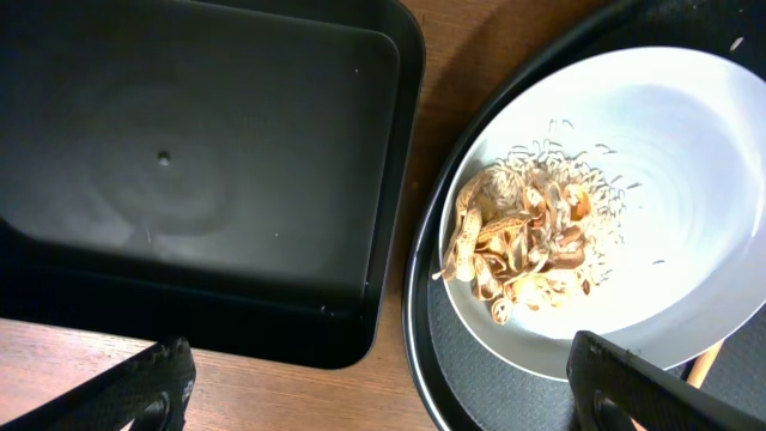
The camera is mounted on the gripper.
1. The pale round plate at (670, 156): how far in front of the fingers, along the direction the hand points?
12.8 cm
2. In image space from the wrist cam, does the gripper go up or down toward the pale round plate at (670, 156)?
Up
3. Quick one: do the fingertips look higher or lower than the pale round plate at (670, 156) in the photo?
Lower
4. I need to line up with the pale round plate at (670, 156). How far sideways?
15.3 cm to the right
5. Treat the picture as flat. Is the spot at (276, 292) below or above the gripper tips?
Above
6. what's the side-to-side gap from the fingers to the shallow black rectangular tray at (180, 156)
11.5 cm to the left
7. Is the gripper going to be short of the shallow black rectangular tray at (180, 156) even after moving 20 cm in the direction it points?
No
